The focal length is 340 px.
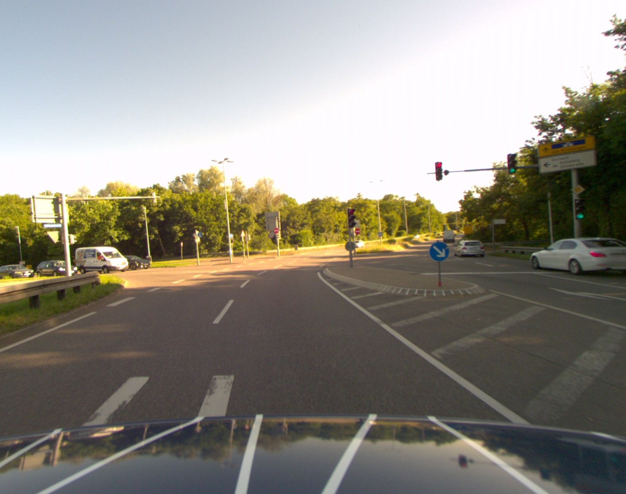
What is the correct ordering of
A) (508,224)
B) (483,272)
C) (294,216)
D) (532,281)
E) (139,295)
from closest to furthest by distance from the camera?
(139,295) < (532,281) < (483,272) < (508,224) < (294,216)

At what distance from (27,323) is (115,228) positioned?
5091cm

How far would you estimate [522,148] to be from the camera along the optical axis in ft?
94.2

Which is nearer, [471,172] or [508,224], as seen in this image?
[471,172]

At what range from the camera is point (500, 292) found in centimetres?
1157

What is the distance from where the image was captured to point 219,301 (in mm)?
9915

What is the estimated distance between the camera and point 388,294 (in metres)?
10.8

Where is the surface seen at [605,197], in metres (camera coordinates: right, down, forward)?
(17.47, -3.02, 23.81)

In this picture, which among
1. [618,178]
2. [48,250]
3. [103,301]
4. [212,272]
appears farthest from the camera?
[48,250]

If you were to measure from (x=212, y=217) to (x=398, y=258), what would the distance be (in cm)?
3427

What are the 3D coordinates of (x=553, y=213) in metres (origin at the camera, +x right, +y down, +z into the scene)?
(18.89, -2.70, 30.65)

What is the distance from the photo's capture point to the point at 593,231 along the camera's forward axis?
90.1 feet

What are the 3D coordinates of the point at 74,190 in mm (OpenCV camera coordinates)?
(-51082, -12031, 64293)

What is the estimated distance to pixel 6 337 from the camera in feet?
16.8

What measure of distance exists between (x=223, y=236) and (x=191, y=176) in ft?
72.4

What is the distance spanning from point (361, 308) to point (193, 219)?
52560 mm

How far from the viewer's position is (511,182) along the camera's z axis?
131 feet

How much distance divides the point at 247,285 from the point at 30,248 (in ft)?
225

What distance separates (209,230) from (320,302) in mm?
47689

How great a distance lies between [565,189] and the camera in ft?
85.7

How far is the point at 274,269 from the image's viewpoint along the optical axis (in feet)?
75.7

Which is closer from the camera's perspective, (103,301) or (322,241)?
(103,301)

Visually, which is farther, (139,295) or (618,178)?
(618,178)
